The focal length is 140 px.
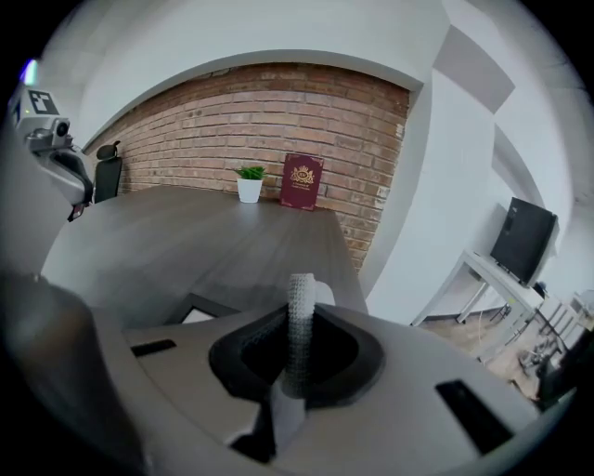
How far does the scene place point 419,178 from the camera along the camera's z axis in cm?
38.7

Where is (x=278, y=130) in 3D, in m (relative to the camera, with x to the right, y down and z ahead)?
(-0.099, -0.477, 0.557)

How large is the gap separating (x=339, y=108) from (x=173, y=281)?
2.580 feet

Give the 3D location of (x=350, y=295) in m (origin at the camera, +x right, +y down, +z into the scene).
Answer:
(0.076, 0.092, 0.196)

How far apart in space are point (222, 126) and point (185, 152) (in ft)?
1.01

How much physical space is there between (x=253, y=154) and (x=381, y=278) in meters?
0.83

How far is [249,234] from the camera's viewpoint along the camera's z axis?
32.0 cm

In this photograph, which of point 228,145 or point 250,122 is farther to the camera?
point 228,145

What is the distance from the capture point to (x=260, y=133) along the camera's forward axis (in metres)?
0.57

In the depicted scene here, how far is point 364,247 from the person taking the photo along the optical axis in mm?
722

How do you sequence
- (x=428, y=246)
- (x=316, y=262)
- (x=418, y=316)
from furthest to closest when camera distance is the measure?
(x=418, y=316) → (x=428, y=246) → (x=316, y=262)

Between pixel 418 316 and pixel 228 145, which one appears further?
pixel 418 316

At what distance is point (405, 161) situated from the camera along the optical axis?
0.47m

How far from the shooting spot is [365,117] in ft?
1.58

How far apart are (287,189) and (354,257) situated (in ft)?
1.67

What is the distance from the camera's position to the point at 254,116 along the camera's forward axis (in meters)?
0.54

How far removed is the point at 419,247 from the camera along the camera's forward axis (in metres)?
0.48
